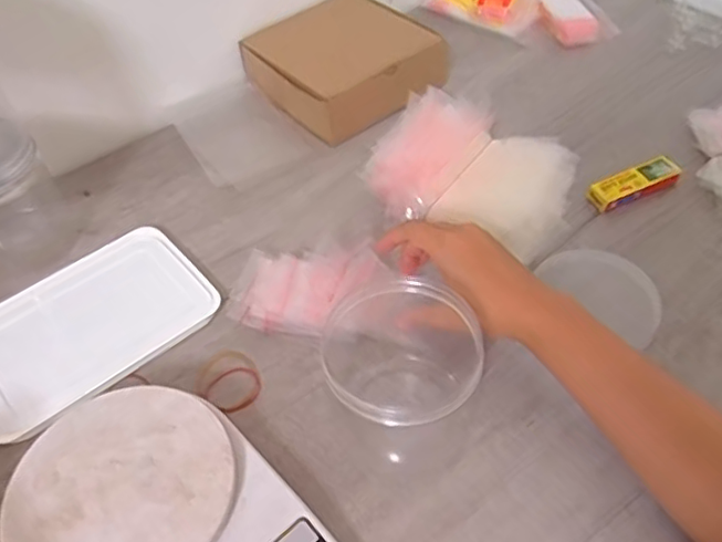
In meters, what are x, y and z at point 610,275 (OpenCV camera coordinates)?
(0.202, 0.004, 0.519)

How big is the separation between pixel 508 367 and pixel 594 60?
433 millimetres

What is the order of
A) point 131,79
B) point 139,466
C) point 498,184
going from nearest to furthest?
point 139,466, point 498,184, point 131,79

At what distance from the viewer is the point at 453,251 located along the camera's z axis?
0.44 metres

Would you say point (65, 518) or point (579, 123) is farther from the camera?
point (579, 123)

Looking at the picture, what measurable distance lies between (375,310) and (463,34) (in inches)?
16.29

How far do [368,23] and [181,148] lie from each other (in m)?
0.24

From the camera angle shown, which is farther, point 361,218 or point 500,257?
point 361,218

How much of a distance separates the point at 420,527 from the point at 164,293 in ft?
0.92

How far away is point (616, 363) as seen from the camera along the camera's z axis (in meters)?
0.39

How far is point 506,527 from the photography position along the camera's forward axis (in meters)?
0.40

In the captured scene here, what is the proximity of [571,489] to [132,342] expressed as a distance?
341mm

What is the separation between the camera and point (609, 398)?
391 mm

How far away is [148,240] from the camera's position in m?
0.56

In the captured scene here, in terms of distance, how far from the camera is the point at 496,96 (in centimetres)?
71.1

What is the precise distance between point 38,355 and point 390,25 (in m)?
0.47

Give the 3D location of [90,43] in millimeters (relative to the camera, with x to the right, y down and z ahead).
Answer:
(-260, -218, 618)

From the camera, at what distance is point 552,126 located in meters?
0.67

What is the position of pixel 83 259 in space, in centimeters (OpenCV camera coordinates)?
(-24.3, -1.0, 56.3)

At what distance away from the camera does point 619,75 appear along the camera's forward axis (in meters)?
0.70

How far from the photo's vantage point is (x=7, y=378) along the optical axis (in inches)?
19.27

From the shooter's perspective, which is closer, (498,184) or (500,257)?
(500,257)

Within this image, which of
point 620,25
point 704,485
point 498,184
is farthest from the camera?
point 620,25
